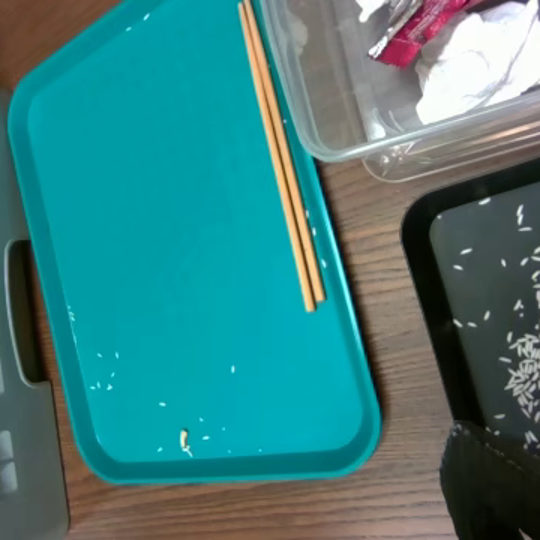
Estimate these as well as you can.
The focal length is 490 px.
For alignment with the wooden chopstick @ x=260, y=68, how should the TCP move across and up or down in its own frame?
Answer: The gripper should go 0.037 m to the right and 0.056 m up.
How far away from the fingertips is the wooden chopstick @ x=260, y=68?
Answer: I'd put it at 0.329 m.
